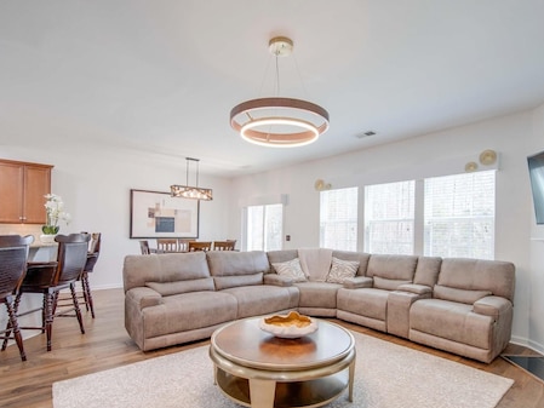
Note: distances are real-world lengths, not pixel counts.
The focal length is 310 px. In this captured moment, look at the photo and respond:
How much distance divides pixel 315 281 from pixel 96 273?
14.8 ft

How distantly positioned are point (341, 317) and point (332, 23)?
3397 mm

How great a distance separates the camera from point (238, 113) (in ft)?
7.97

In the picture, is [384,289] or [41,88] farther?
[384,289]

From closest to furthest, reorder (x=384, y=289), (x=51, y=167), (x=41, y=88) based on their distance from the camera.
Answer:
(x=41, y=88) → (x=384, y=289) → (x=51, y=167)

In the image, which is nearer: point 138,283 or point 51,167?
point 138,283

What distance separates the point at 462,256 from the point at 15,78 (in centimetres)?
529

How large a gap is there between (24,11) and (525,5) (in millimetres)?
3192

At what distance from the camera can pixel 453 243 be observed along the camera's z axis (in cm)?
399

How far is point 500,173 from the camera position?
3650 millimetres

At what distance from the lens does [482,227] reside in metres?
3.76

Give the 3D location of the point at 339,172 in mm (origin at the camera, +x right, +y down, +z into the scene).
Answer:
(1261, -541, 5653)

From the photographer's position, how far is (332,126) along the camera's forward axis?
427 centimetres

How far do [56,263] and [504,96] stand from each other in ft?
16.3

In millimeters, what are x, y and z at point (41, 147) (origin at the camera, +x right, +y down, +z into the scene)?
(-3982, -948, 5833)

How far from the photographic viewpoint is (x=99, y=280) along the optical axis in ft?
21.1

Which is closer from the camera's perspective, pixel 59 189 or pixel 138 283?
pixel 138 283

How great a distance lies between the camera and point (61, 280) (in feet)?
11.1

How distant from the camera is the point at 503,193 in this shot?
11.8ft

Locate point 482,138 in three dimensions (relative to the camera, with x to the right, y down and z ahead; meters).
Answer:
(2.67, -0.81, 3.84)

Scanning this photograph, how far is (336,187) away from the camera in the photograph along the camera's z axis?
221 inches

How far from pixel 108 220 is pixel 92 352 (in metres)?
4.03

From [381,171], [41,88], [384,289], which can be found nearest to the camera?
[41,88]
